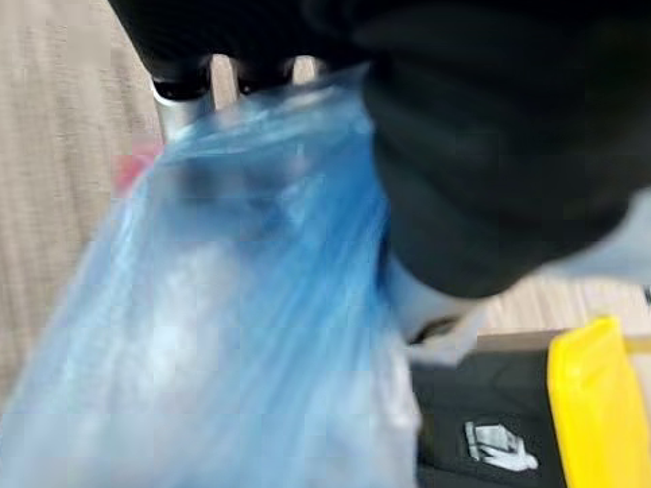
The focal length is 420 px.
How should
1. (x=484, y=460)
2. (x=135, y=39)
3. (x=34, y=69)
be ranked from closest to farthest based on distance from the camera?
(x=135, y=39) < (x=34, y=69) < (x=484, y=460)

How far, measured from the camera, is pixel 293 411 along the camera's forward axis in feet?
0.326

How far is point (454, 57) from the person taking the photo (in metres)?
0.046

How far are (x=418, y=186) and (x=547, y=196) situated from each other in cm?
1.7

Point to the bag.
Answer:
[231,355]

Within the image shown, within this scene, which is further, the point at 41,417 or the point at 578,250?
the point at 41,417

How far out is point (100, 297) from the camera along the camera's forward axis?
10.6 cm

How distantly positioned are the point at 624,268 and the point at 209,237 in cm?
9.0

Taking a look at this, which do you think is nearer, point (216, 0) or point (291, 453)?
point (216, 0)

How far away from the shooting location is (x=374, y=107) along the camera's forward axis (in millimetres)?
61

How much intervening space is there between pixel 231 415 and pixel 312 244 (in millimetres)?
45

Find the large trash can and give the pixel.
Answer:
(541,449)

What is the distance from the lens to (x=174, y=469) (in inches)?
3.87

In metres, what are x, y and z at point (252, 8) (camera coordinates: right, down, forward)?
(-0.011, -0.036, 0.065)

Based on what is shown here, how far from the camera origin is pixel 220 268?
107mm

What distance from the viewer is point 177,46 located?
0.082m

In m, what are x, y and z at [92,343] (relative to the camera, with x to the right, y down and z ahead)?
(-0.054, 0.023, 0.099)

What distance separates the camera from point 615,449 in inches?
24.98

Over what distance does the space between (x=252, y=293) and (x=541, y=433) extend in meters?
0.727
